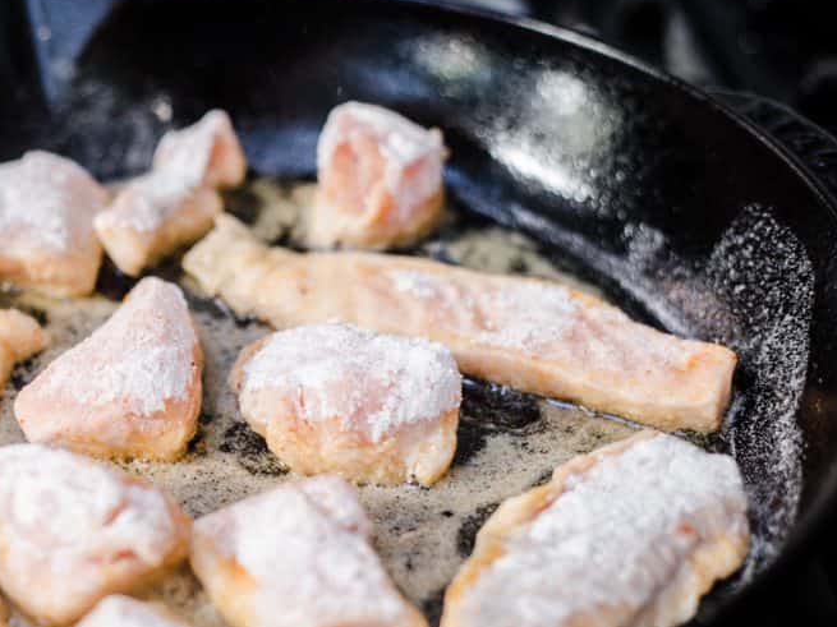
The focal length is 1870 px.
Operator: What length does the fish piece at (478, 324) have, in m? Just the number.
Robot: 0.14
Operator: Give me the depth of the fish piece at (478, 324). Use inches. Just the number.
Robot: 18
